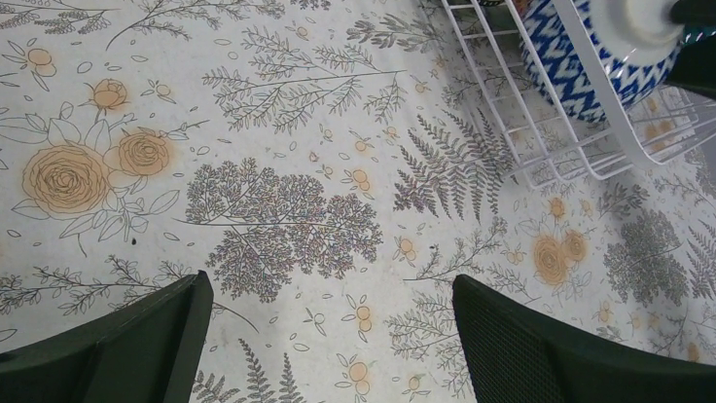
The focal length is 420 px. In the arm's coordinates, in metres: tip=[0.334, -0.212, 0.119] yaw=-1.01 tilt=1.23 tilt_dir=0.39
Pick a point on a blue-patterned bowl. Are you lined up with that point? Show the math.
Blue-patterned bowl: pixel (634, 37)
Going straight down, the gripper lands at: (248, 311)
Gap right in the image ≈ 0.205 m
Gap up in the image ≈ 0.171 m
Image right, in the arm's axes = (cos(yaw), sin(yaw)) = (cos(-1.01), sin(-1.01)) = (0.532, -0.847)
Image up, in the arm's axes = (-sin(yaw), cos(yaw)) = (0.847, 0.532)
Move = gap right × image right + gap up × image up = 0.205 × (0.532, -0.847) + 0.171 × (0.847, 0.532) = (0.254, -0.083) m
New position = tip + move = (0.334, -0.212) + (0.254, -0.083) = (0.588, -0.295) m
Length of the move = √(0.254² + (-0.083)²) = 0.267 m
Lined up (within 0.02 m)? 0.267 ≥ 0.02, so no
